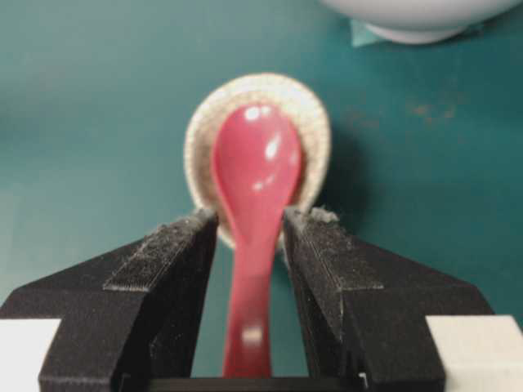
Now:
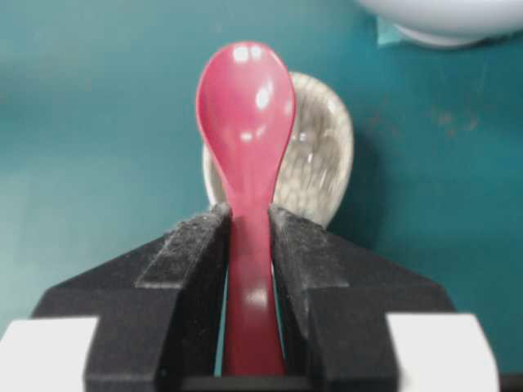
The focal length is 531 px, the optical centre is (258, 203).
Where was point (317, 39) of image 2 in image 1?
[293, 45]
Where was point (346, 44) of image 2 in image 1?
[321, 48]
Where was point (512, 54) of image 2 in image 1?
[485, 45]
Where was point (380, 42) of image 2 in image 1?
[354, 44]
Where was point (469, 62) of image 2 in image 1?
[443, 56]
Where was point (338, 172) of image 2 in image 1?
[316, 164]
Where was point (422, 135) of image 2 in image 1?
[400, 127]
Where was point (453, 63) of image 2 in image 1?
[428, 58]
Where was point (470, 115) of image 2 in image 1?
[446, 106]
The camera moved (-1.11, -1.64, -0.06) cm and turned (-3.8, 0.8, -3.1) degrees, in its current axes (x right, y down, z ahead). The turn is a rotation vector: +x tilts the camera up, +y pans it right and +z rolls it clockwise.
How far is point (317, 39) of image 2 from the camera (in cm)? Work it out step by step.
In image 1: (293, 45)
Lens distortion: small
Without the rotation = (293, 45) rotated by (3.8, -0.8, 3.1) degrees = (296, 8)
Disparity in y = 8 − 39 = -31 px
Pixels from centre = 8 − 203 = -195 px
Depth = (focal length × move down − pixels from centre × move ahead) ÷ disparity = (531 × (-1.64) − (-195) × (-0.06)) ÷ (-31) = (-870.84 − 11.7) ÷ (-31) = -882.54 ÷ (-31) = 28.5 cm
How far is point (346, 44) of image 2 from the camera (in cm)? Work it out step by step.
In image 1: (321, 48)
Lens distortion: small
Without the rotation = (321, 48) rotated by (3.8, -0.8, 3.1) degrees = (324, 13)
Disparity in y = 13 − 44 = -31 px
Pixels from centre = 13 − 203 = -190 px
Depth = (focal length × move down − pixels from centre × move ahead) ÷ disparity = (531 × (-1.64) − (-190) × (-0.06)) ÷ (-31) = (-870.84 − 11.4) ÷ (-31) = -882.24 ÷ (-31) = 28.5 cm
